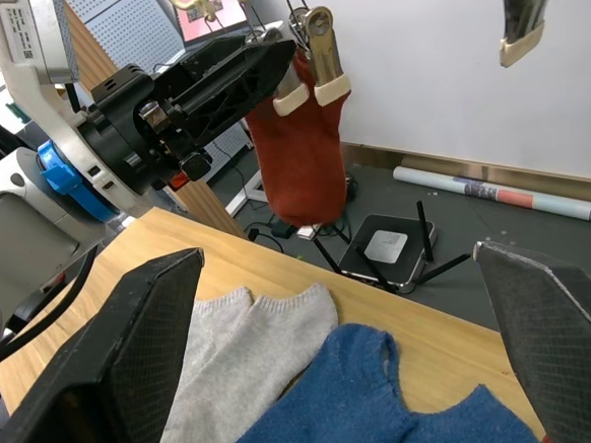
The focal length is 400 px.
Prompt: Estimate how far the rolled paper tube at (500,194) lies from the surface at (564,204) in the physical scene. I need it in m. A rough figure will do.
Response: 0.16 m

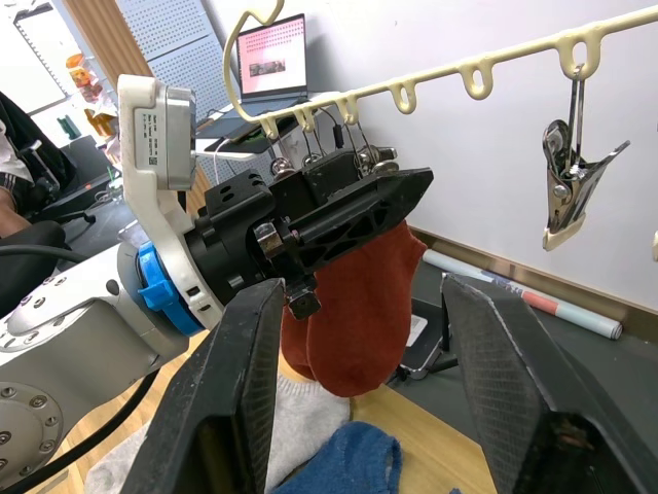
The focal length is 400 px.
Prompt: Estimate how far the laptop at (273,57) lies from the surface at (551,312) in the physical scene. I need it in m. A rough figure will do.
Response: 1.08 m

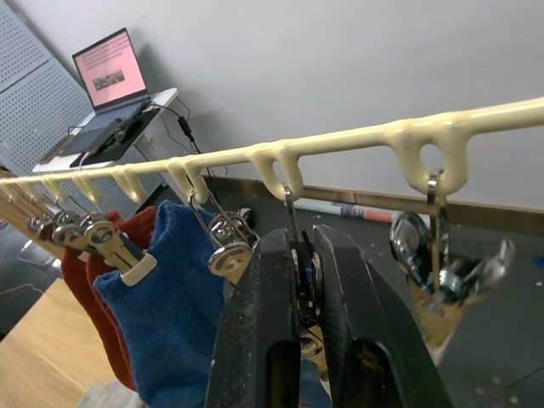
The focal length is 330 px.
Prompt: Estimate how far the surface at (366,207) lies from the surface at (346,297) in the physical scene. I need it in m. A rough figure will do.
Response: 1.19 m

